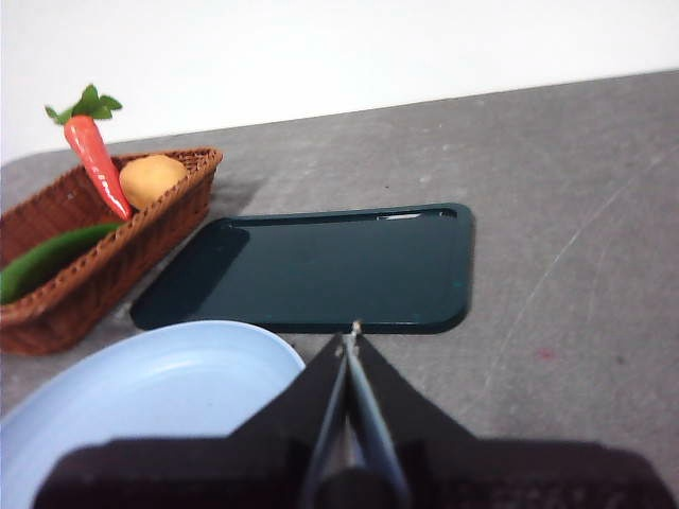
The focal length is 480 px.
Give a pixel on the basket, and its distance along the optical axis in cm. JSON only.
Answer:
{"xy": [106, 248], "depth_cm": 36.6}

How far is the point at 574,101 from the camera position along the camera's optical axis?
59.7 cm

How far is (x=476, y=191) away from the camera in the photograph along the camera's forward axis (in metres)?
0.454

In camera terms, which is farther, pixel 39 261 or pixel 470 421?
pixel 39 261

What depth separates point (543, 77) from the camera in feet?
2.189

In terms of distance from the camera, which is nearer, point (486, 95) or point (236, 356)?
point (236, 356)

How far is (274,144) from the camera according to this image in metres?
0.695

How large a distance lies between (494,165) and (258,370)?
0.324 metres

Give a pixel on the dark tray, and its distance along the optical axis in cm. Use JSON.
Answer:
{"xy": [318, 270], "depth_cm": 38.9}

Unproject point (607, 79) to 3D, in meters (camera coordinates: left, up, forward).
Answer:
(-0.344, 0.231, 0.638)

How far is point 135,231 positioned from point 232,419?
0.618 ft

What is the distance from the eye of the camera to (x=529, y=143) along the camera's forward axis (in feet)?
1.708

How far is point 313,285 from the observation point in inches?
14.68

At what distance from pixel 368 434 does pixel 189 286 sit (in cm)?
34.3

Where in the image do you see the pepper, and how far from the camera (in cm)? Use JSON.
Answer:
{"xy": [49, 262], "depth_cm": 43.4}

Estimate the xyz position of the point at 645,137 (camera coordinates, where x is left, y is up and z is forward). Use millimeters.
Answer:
(-294, 115, 475)

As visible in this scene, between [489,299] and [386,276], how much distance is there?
0.079 metres

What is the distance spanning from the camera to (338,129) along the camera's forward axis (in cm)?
69.3

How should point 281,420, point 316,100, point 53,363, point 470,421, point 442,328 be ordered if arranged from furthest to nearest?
point 316,100 → point 53,363 → point 442,328 → point 470,421 → point 281,420

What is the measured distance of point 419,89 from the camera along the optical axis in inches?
28.06
